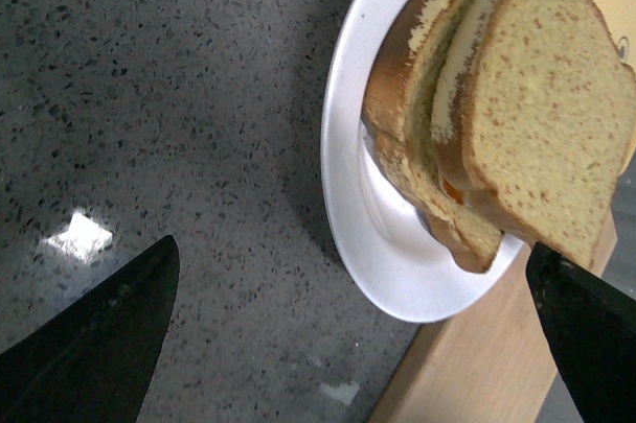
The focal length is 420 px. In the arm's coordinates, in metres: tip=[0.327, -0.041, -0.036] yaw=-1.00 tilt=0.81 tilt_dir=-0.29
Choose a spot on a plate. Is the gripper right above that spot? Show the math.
Plate: at (400, 266)
Where the gripper would land: (216, 220)
Gap right in the image ~ 0.083 m
Gap up in the image ~ -0.025 m
Image right, in the arm's axes = (cos(yaw), sin(yaw)) = (cos(-1.00), sin(-1.00)) = (0.540, -0.841)
Image up, in the arm's axes = (-sin(yaw), cos(yaw)) = (0.841, 0.540)
Move = gap right * image right + gap up * image up = 0.083 * (0.540, -0.841) + (-0.025) * (0.841, 0.540) = (0.024, -0.083) m
Target = tip + move = (0.327, -0.041) + (0.024, -0.083) = (0.351, -0.124) m
Length of the move = sqrt(0.024**2 + (-0.083)**2) = 0.086 m
Lined up (within 0.02 m)? 0.086 >= 0.02, so no
